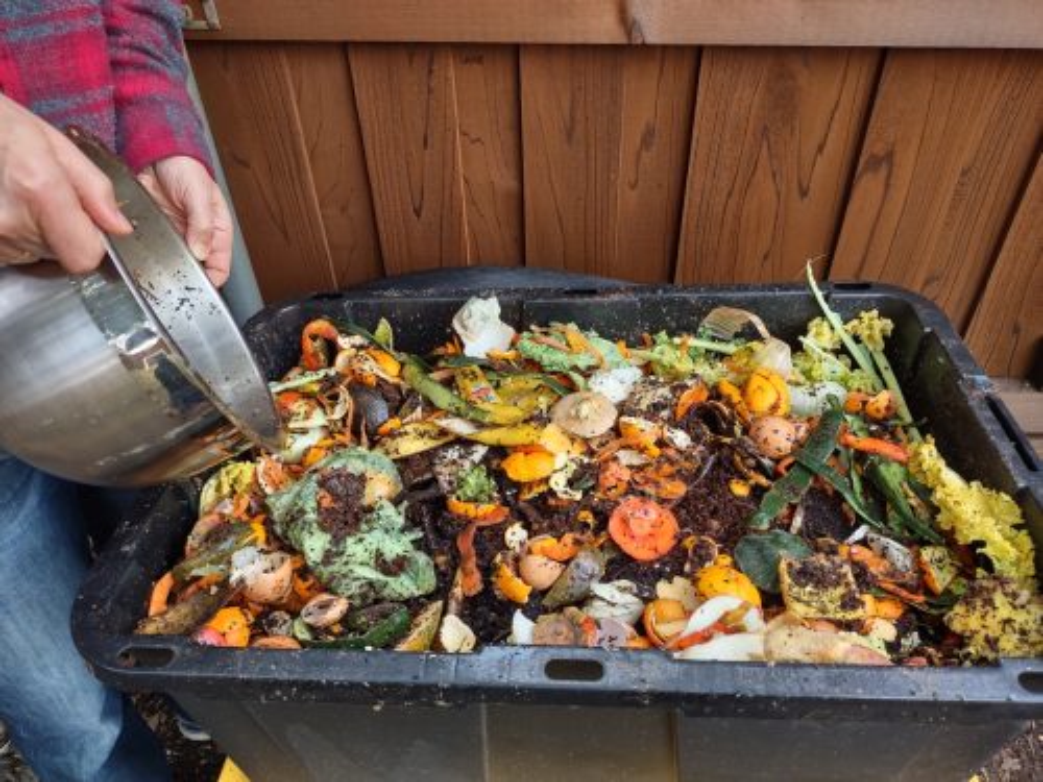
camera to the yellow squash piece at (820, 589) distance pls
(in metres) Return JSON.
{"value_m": 0.999}
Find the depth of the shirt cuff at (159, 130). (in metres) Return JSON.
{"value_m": 1.019}
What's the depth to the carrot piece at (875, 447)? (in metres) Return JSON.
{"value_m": 1.113}
